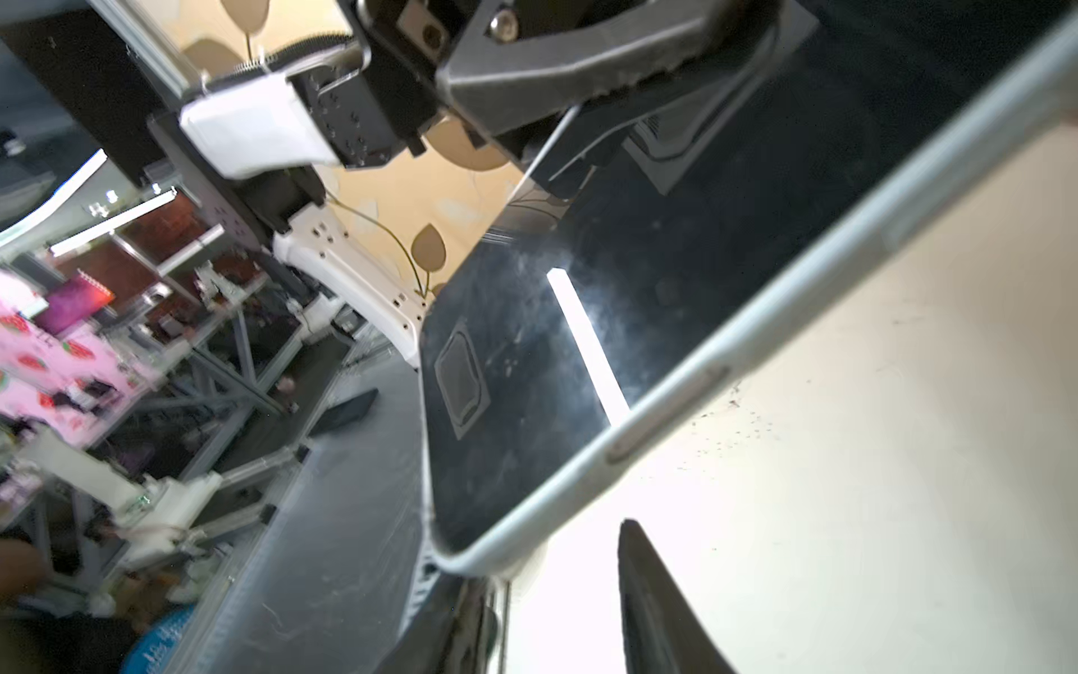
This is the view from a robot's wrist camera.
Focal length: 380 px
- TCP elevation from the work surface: 0.264 m.
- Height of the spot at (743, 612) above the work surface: 0.000 m.
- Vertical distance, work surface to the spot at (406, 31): 0.370 m.
